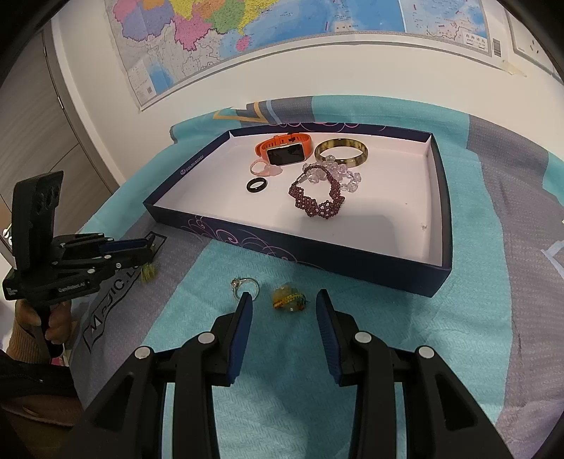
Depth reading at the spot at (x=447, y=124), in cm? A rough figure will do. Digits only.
21
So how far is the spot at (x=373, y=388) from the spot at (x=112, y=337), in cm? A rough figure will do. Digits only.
21
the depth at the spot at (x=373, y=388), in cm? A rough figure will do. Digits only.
5
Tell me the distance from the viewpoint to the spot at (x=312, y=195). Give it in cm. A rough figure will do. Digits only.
19
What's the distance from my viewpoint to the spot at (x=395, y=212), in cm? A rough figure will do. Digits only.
16
